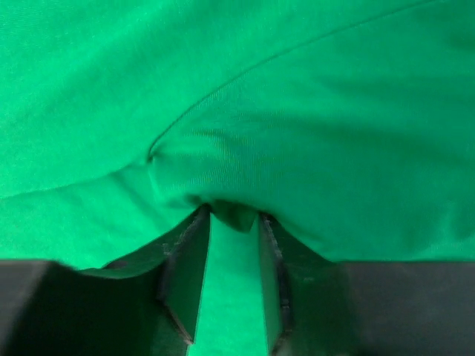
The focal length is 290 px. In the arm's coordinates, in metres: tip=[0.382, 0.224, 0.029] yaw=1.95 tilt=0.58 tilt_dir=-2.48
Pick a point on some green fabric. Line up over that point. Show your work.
Green fabric: pixel (297, 112)
Spot straight below the gripper: (233, 212)
Offset right in the image ≈ 0.030 m
Offset up in the image ≈ 0.051 m
Image right, in the arm's axes = (cos(yaw), sin(yaw)) = (cos(1.95), sin(1.95)) = (-0.370, 0.929)
Image up, in the arm's axes = (-sin(yaw), cos(yaw)) = (-0.929, -0.370)
Move = offset right × image right + offset up × image up = 0.030 × (-0.370, 0.929) + 0.051 × (-0.929, -0.370) = (-0.058, 0.009) m
Goal = tip + move = (0.382, 0.224) + (-0.058, 0.009) = (0.324, 0.233) m
Length of the move = √((-0.058)² + 0.009²) = 0.059 m
Lined up to begin with (within 0.02 m)? 0.059 ≥ 0.02, so no
